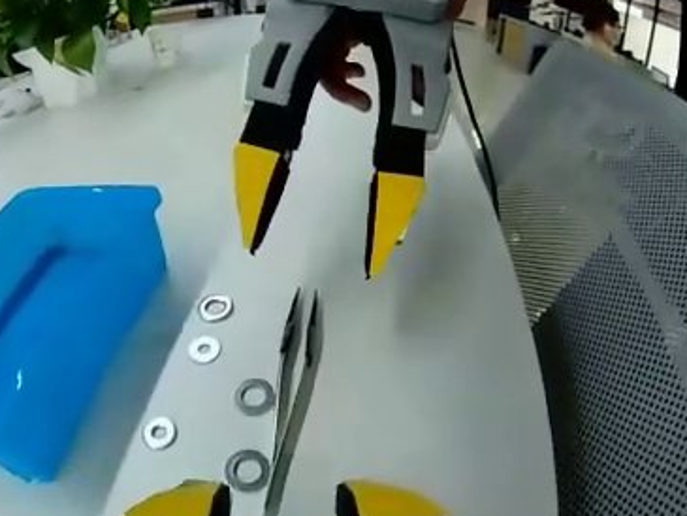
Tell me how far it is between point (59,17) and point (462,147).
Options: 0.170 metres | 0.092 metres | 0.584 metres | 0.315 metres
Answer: 0.584 metres
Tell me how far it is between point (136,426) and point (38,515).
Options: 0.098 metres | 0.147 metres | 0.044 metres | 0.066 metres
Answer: 0.066 metres
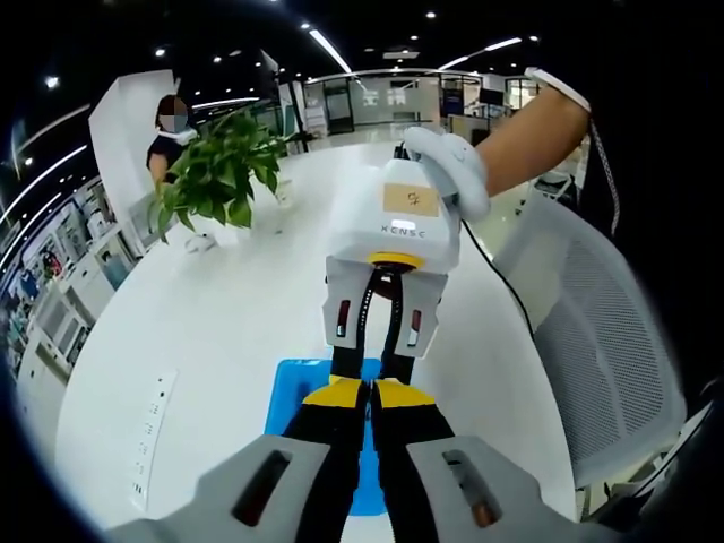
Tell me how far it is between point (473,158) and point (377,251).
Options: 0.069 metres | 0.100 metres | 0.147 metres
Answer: 0.069 metres
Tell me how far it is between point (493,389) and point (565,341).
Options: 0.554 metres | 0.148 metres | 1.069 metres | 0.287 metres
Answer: 0.148 metres
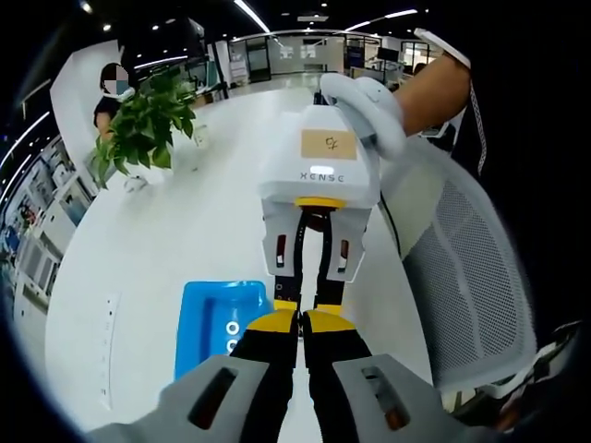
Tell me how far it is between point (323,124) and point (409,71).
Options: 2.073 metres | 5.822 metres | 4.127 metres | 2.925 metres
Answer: 5.822 metres
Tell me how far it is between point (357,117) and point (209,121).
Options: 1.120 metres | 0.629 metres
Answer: 1.120 metres
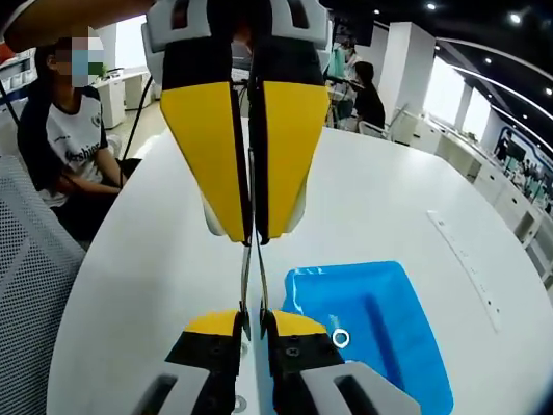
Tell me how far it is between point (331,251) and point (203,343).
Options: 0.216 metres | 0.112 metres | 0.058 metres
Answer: 0.216 metres
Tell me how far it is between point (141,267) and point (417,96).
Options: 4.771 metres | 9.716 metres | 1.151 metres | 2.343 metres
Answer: 4.771 metres
